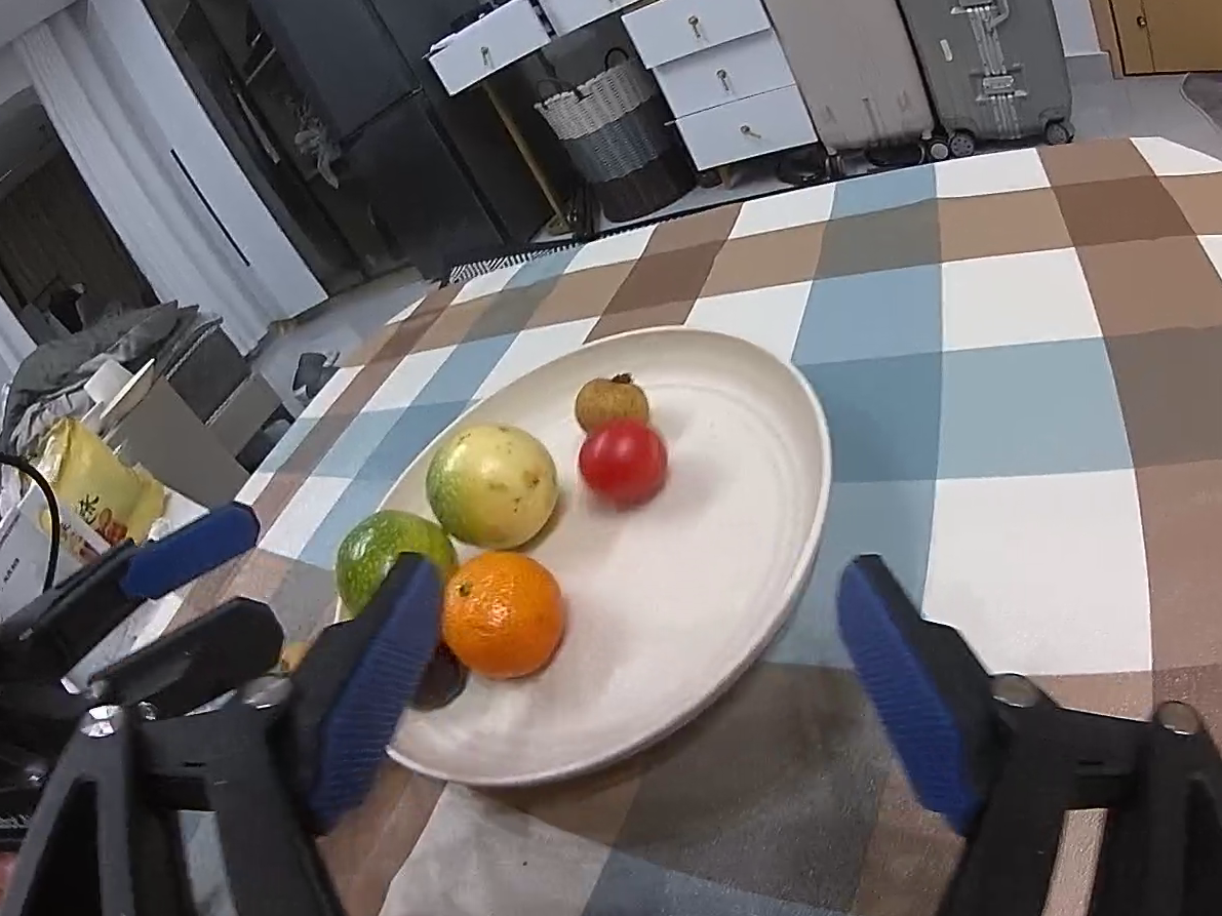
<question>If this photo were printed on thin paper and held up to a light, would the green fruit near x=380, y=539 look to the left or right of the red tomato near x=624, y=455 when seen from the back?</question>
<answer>right</answer>
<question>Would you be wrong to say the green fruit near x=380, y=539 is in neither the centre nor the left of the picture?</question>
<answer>yes</answer>
